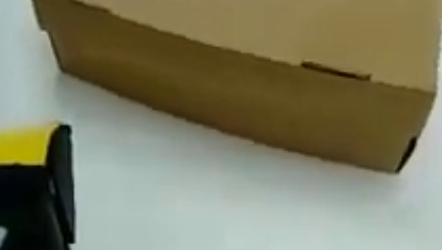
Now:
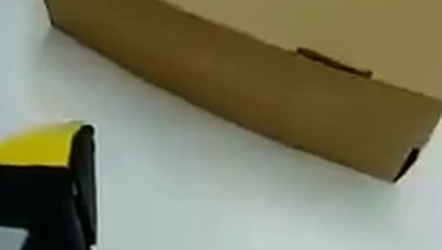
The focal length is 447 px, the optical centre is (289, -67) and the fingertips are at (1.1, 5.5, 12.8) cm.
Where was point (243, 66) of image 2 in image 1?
[247, 85]
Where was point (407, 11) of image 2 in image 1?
[389, 22]
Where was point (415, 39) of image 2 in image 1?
[398, 45]
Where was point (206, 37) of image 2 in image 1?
[211, 61]
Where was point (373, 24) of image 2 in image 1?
[362, 36]
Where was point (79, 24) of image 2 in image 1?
[88, 64]
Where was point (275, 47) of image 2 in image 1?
[282, 63]
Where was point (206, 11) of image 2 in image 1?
[210, 38]
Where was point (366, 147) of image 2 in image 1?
[369, 144]
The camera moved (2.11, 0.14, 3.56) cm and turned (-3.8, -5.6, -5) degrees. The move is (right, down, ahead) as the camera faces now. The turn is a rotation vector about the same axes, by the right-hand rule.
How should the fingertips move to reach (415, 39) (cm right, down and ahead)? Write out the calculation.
Same point in image 1: (398, 45)
Lens distortion: small
Without the rotation = (398, 45) rotated by (3.8, 5.6, 5) degrees = (434, 28)
Shift in x = 434 - 415 = 19 px
Pixels from centre = 434 - 289 = 145 px
Depth = (focal length × move right - pixels from centre × move ahead) / shift = (447 × 2.11 - 145 × 3.56) / 19 = (943.17 - 516.2) / 19 = 426.97 / 19 = 22.5 cm
Right of the camera ≈ 6.7 cm
Down from the camera ≈ 5.6 cm
Offset = (right, down, depth) - fingertips = (6.7, 5.6, 22.5) - (1.1, 5.5, 12.8) = (5.6, 0.1, 9.7) cm
Is that point where the fingertips would close? no
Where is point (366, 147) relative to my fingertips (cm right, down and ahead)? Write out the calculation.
Same point in image 1: (369, 144)
Lens distortion: too large to triangulate
Depth by eye ≈ 23.3 cm
Right of the camera ≈ 4.4 cm
Down from the camera ≈ 12.2 cm
Offset = (right, down, depth) - fingertips = (4.4, 12.2, 23.3) - (1.1, 5.5, 12.8) = (3.3, 6.7, 10.5) cm
Is that point where the fingertips would close? no
